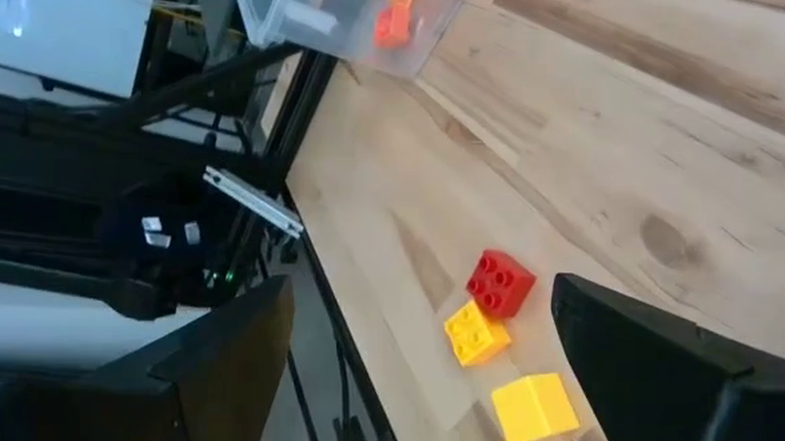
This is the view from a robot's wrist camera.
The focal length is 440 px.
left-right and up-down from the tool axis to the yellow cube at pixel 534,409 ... 6.7 centimeters right, then 11.9 centimeters down
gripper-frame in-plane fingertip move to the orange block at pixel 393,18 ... 0.6 centimeters left, then 8.4 centimeters up
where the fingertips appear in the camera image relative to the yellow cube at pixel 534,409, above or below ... above
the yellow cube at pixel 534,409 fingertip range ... 15.9 centimeters
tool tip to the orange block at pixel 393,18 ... 31.0 centimeters
